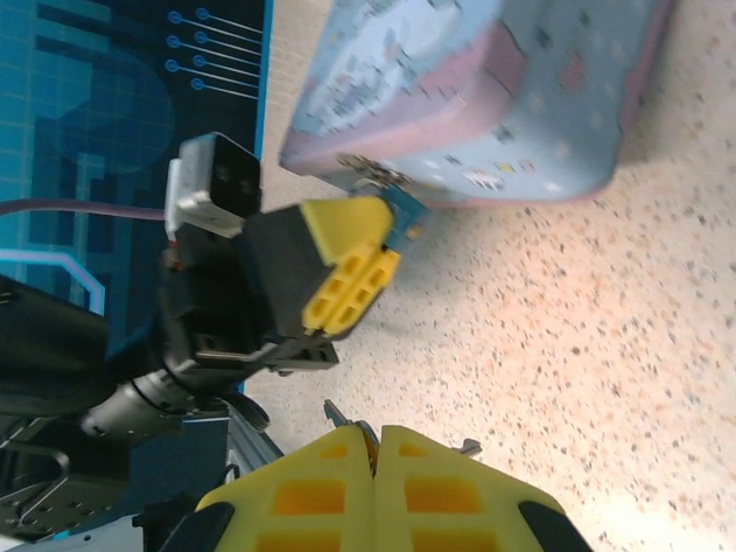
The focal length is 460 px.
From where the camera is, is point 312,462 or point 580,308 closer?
point 312,462

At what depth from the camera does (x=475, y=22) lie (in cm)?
13.8

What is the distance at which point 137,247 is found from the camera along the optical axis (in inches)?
27.10

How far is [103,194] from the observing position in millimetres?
664

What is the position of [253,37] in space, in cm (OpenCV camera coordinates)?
(-19.0, -39.5, 75.8)

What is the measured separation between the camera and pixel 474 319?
0.265 m

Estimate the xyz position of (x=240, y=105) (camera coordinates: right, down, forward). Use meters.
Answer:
(-0.210, -0.281, 0.753)

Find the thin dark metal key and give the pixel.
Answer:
(366, 432)

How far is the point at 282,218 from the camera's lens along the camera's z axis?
0.672 ft

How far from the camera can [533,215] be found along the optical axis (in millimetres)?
232

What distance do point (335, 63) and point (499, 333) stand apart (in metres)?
0.169

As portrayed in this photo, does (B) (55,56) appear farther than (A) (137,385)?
Yes

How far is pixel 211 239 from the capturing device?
0.708 ft

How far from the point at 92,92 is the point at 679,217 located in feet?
2.438

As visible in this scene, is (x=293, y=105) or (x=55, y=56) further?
(x=55, y=56)

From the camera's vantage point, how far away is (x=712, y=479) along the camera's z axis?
0.508 ft

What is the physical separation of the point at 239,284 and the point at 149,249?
55.5 cm

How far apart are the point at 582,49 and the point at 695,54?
5.6 centimetres
